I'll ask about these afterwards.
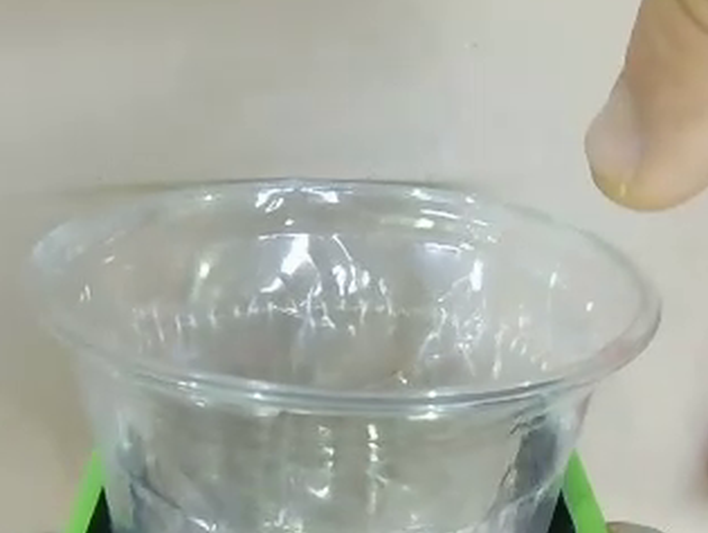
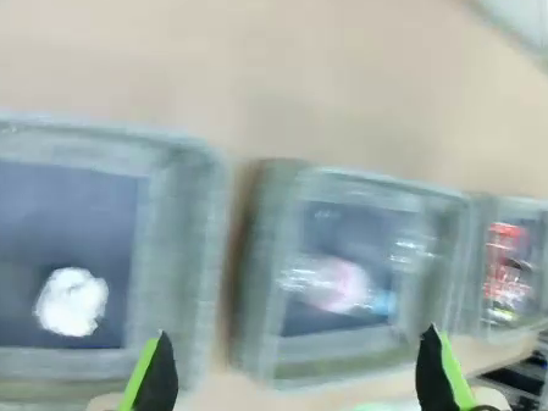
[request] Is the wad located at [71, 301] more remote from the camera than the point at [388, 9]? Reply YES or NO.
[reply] NO.
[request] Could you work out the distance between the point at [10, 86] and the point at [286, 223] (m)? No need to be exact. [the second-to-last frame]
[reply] 0.06 meters.
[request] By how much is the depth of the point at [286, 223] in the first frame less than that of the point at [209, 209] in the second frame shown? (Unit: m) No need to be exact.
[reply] 0.18 meters.
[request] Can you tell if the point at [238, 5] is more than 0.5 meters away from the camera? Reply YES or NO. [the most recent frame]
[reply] NO.
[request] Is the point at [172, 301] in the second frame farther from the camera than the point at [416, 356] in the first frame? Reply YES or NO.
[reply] YES.
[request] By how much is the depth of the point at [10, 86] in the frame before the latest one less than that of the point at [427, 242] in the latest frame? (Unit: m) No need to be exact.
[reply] 0.42 meters.
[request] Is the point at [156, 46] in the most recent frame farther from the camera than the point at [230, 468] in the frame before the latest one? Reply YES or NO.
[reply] YES.
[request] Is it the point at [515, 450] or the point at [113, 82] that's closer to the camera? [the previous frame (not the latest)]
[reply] The point at [515, 450].
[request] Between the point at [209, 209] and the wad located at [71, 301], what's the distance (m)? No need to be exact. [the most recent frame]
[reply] 0.15 meters.
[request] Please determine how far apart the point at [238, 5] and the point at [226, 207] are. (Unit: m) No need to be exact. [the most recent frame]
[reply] 0.21 meters.
